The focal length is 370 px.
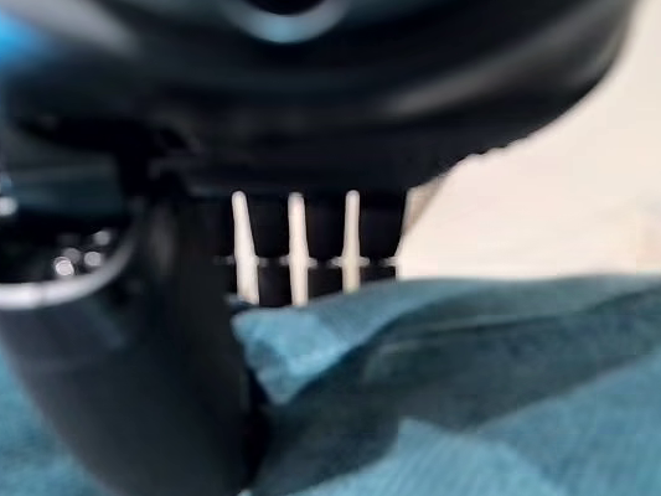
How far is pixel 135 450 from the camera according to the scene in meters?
0.07

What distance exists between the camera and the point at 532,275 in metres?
0.35

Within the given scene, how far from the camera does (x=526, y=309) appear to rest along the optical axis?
0.10 metres

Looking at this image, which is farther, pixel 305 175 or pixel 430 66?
pixel 305 175

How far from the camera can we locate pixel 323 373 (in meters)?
0.10

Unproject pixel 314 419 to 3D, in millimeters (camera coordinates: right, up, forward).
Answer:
(-4, -44, 93)

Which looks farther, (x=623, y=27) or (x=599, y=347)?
(x=599, y=347)

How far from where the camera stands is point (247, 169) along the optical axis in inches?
2.70

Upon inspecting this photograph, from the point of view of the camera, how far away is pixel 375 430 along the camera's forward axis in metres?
0.09

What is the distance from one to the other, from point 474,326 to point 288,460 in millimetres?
60

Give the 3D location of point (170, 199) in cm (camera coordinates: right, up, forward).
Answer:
(-2.9, 0.9, 6.6)

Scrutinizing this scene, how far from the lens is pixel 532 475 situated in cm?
7.3

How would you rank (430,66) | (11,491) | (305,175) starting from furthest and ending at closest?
1. (11,491)
2. (305,175)
3. (430,66)

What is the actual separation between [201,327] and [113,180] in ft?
0.10

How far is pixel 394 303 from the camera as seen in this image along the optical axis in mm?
114

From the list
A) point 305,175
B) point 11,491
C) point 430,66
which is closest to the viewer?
point 430,66

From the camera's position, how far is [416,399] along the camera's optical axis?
0.298 feet

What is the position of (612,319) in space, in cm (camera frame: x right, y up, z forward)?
(7.0, -1.8, 9.6)

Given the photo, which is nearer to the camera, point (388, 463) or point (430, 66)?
point (430, 66)

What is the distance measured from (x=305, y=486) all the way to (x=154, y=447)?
34mm

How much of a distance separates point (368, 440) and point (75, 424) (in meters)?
0.06

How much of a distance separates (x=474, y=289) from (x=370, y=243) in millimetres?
48

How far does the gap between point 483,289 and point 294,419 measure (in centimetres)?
6.6
